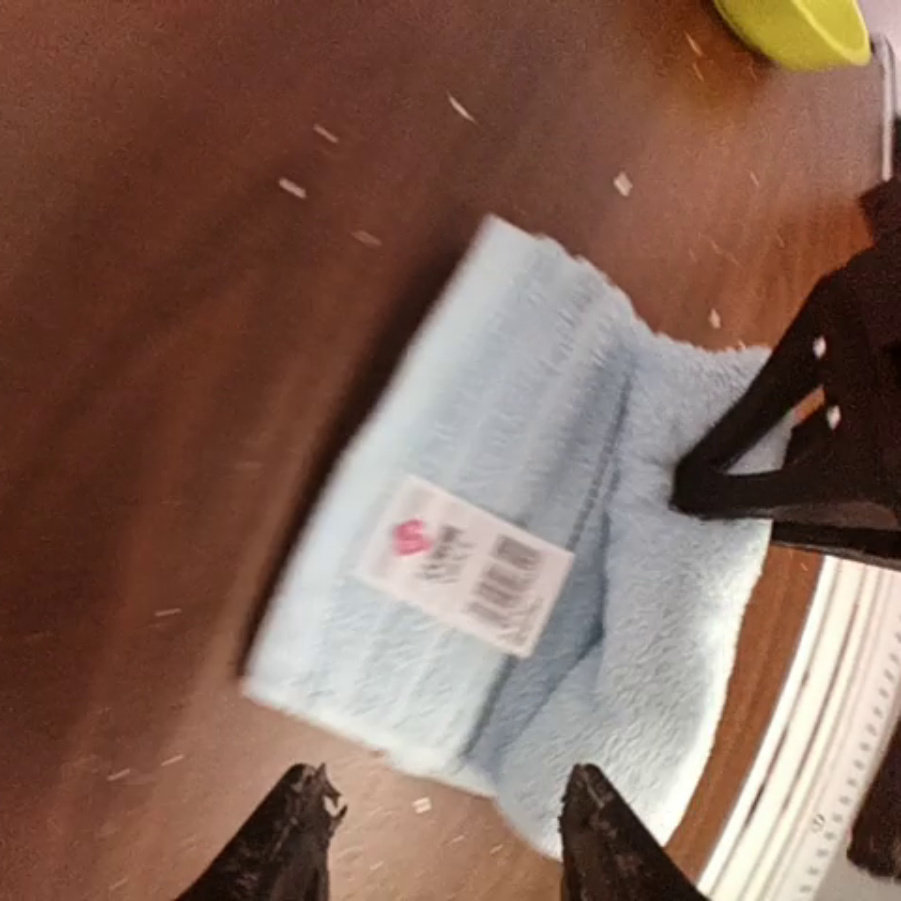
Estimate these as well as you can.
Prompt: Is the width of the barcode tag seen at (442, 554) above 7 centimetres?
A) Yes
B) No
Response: B)

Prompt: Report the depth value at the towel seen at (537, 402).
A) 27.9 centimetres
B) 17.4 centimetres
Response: B)

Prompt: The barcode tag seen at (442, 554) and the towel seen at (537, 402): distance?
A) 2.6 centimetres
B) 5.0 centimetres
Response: B)

